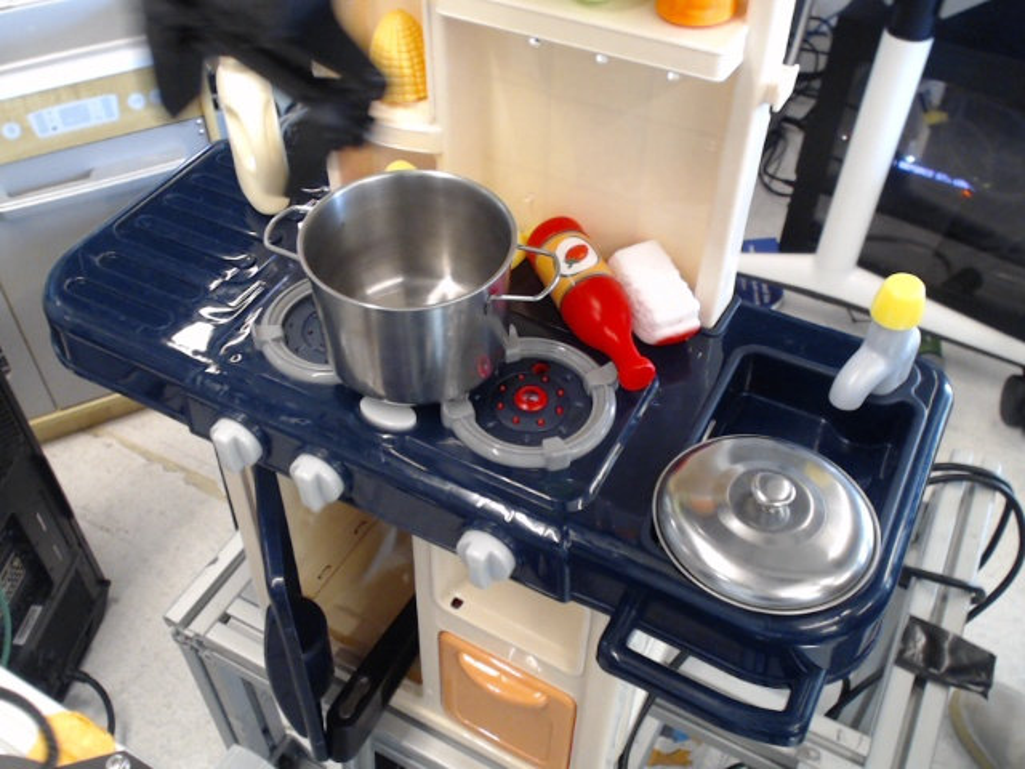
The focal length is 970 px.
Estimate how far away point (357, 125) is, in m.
0.33
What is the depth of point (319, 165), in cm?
33.8
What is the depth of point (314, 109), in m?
0.32
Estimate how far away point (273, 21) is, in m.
0.30
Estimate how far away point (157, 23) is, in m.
0.33
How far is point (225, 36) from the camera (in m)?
0.33
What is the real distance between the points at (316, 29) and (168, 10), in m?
0.05
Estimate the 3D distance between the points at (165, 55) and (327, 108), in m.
0.07
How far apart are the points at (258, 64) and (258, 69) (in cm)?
0.2
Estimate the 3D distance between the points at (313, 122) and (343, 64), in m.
0.02
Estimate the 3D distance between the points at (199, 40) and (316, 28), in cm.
5.9
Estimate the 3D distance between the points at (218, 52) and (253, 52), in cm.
4.2
